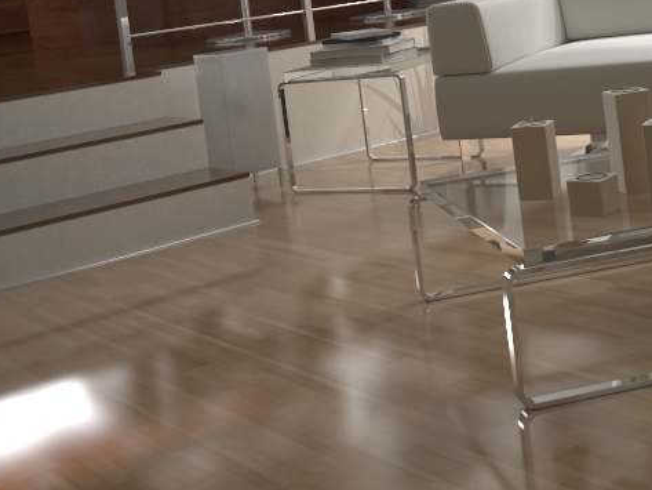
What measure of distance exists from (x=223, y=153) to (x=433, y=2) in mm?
2568

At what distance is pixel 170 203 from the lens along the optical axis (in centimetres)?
349

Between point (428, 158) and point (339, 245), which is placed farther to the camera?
point (428, 158)

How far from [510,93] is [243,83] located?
110 centimetres

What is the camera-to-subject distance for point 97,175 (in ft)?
11.9

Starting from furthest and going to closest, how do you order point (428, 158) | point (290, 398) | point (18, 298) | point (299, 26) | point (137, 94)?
point (299, 26) > point (428, 158) > point (137, 94) > point (18, 298) > point (290, 398)

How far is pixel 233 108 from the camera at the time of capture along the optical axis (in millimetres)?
4057

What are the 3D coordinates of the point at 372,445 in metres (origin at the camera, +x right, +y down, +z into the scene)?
(0.07, 0.29, 1.91)

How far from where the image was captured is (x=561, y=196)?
2.23 m

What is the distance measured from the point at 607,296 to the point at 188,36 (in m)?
3.61

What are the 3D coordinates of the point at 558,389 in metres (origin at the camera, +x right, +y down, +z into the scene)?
(0.38, 0.23, 2.02)

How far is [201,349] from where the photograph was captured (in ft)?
8.22

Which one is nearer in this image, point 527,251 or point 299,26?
point 527,251

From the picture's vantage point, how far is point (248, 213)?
143 inches

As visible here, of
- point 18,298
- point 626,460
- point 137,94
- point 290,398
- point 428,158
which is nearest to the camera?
point 626,460

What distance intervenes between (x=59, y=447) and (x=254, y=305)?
2.44 feet

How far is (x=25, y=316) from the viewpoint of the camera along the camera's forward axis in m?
2.96

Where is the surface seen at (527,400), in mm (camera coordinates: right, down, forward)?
(313, 236, 1946)

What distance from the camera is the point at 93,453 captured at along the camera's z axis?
2.05 meters

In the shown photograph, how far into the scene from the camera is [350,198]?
3822 mm

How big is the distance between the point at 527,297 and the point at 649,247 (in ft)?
2.03

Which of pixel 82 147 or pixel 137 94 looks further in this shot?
pixel 137 94

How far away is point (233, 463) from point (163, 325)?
83 centimetres
